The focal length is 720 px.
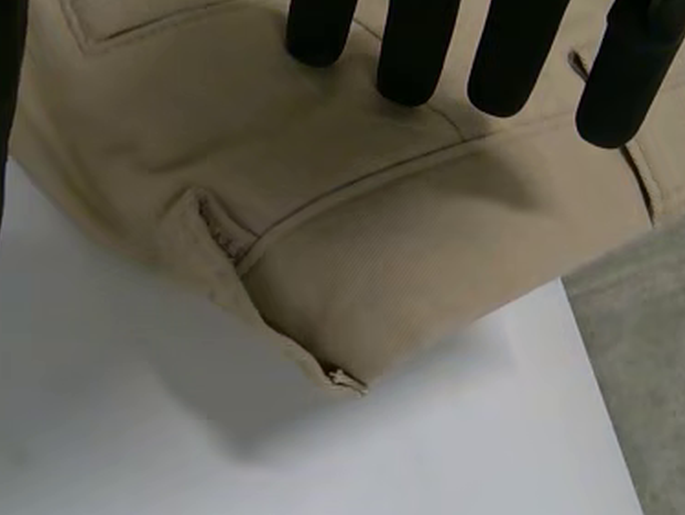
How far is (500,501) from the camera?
0.407 metres

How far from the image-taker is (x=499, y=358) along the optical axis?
45.7cm

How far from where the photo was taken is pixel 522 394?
0.459 m

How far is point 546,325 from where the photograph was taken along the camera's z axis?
1.668 feet

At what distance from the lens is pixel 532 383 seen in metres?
0.469

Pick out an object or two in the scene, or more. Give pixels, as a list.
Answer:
- pocket slit (180, 8)
- garment (380, 219)

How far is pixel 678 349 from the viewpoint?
0.502 m

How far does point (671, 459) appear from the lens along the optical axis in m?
0.485

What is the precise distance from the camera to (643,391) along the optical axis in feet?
1.662
